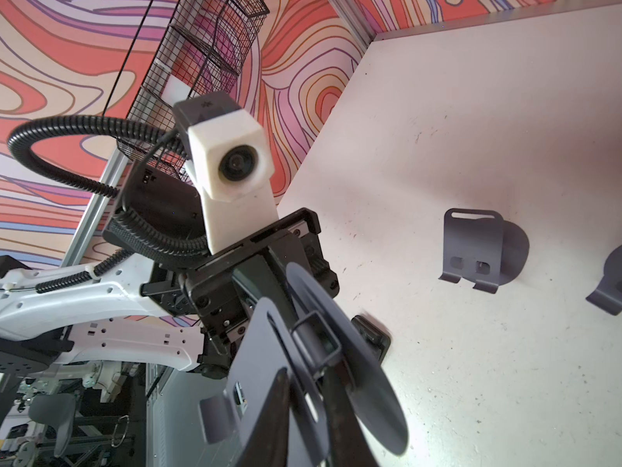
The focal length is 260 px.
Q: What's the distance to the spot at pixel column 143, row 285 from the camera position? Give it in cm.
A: 26.9 centimeters
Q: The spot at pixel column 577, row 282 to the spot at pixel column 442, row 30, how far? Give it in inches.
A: 19.8 inches
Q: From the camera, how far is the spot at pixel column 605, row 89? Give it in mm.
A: 311 millimeters
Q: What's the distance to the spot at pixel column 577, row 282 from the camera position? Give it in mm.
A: 274 millimeters
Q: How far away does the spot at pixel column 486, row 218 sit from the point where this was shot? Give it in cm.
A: 28.5 centimeters
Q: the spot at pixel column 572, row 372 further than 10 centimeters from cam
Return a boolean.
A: true
